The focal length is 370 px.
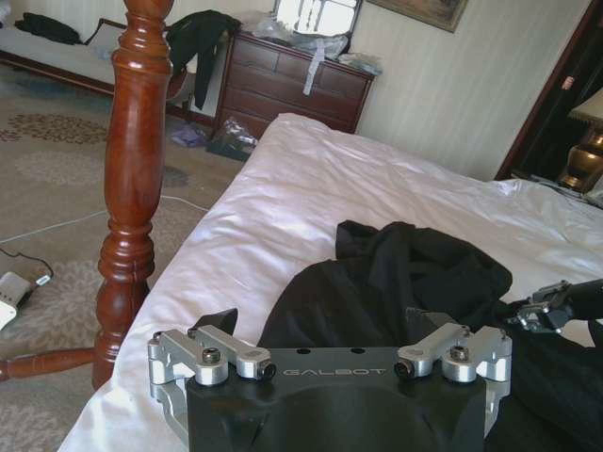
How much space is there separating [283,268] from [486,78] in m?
3.550

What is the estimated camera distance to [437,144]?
3585 millimetres

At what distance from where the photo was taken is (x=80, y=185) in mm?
1829

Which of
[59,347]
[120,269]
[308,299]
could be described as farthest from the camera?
[59,347]

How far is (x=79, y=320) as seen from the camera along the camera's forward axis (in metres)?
1.111

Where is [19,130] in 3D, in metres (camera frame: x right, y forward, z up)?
(-1.685, 2.186, 0.602)

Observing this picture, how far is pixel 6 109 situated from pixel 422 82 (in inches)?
126.35

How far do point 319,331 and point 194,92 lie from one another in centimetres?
275.8

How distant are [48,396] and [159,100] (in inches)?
31.00

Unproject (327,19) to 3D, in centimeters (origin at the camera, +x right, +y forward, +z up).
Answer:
(20.3, 312.8, 180.0)

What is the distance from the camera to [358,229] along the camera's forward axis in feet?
2.167

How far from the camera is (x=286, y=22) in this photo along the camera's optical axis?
3049 millimetres

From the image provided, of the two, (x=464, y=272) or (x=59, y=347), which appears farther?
(x=59, y=347)

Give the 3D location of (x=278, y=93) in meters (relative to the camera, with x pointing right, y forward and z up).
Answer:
(-0.200, 2.976, 1.107)

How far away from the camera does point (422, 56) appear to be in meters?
3.266

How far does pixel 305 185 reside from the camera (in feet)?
2.892

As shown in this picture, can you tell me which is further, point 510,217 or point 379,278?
point 510,217

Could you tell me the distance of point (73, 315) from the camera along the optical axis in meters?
1.121

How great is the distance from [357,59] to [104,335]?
2.739 metres

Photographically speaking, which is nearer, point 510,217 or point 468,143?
point 510,217

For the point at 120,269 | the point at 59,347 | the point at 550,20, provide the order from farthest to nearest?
1. the point at 550,20
2. the point at 59,347
3. the point at 120,269

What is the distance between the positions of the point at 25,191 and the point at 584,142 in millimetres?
3125

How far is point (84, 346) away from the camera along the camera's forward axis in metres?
1.040
